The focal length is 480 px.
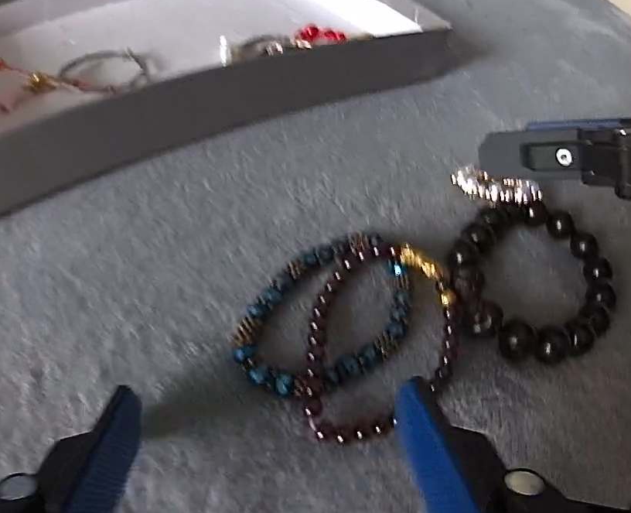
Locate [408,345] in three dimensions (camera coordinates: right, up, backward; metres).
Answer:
(0.030, -0.028, -0.150)

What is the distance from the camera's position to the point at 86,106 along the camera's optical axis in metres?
0.15

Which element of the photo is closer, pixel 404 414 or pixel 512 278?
pixel 404 414

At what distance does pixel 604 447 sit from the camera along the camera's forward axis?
0.437ft

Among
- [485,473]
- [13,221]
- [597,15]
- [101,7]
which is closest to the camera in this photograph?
[485,473]

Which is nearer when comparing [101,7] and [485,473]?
[485,473]

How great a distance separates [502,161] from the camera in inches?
6.86

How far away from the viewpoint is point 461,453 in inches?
3.32

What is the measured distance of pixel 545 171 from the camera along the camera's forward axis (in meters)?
0.16

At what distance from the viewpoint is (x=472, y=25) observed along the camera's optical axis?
36.5 cm

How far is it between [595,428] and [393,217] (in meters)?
0.11

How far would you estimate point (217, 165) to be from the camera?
190 millimetres

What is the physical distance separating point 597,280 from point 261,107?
0.542 feet

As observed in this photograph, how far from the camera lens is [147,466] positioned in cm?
11.1

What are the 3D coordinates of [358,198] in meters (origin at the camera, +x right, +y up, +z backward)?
(0.017, 0.023, -0.191)

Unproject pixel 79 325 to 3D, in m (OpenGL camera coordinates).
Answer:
(-0.073, -0.021, -0.133)

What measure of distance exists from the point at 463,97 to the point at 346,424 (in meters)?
0.22

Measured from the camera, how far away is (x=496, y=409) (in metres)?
0.14

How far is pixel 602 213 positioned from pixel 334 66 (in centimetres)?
15.7

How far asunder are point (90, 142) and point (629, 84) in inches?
18.19

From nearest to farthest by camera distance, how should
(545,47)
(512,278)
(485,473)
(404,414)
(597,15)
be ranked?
(485,473), (404,414), (512,278), (545,47), (597,15)

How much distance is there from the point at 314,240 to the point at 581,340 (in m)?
0.11

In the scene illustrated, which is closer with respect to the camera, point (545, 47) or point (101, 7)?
point (101, 7)
